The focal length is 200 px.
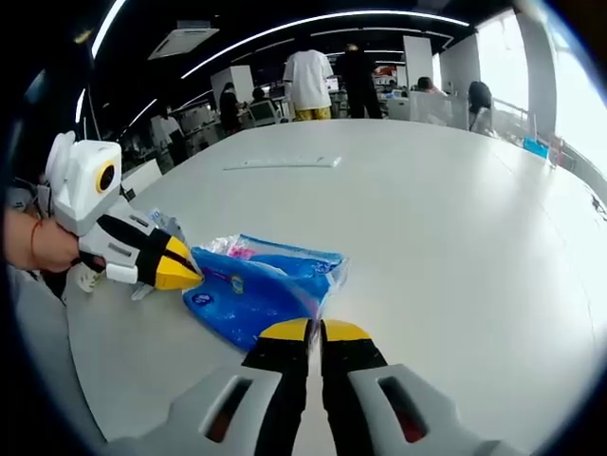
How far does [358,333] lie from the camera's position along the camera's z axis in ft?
0.28

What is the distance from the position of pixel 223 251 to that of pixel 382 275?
6.15 inches

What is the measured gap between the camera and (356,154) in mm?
408

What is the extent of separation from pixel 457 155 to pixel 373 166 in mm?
253

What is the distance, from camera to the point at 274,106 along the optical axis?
2553 mm

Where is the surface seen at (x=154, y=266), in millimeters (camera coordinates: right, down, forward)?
(-136, 30, 131)

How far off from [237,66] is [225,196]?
5.85 m

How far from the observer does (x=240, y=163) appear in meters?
0.48

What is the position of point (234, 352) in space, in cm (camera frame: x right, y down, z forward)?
(-6.1, 9.7, 12.9)

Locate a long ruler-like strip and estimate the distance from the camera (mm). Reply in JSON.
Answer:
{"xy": [282, 163], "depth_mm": 421}

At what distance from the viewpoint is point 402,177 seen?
0.992 ft

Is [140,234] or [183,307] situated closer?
[140,234]

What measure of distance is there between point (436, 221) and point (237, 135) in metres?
1.02

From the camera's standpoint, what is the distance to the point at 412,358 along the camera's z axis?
0.351 ft

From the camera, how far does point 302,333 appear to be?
0.09 metres

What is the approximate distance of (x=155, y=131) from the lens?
3633mm

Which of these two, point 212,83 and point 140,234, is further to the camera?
point 212,83

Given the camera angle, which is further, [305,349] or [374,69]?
[374,69]
